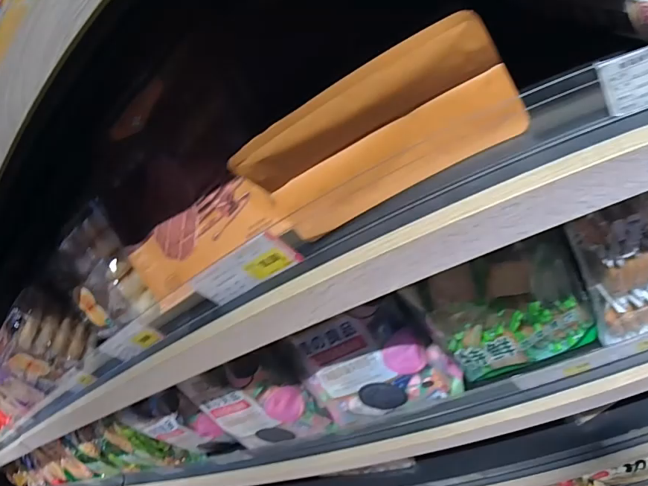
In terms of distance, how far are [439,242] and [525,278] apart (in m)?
0.154

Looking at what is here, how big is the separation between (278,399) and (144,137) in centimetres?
33.2

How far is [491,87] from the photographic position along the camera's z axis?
0.250m

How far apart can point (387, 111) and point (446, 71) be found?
4.4 centimetres

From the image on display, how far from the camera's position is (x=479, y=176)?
264 millimetres

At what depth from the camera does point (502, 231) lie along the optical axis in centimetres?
25.2

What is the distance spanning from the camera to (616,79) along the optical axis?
0.198m

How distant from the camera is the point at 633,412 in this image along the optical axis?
1.760 ft

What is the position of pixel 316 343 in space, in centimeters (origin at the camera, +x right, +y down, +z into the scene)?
(-0.9, 10.3, 46.6)

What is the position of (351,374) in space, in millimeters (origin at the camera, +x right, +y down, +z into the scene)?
(27, 137, 465)

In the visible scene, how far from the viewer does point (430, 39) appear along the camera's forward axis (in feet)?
0.745

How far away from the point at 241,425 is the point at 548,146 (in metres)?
0.489

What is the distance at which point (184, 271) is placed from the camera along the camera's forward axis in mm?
384

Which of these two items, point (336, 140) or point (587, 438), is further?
point (587, 438)

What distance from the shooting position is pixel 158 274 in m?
0.396

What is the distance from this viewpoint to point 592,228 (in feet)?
0.987

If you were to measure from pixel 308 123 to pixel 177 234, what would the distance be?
17.3 centimetres

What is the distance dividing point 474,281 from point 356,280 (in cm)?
13.8

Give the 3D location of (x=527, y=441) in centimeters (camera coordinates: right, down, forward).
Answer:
(32.0, 32.0, 63.4)
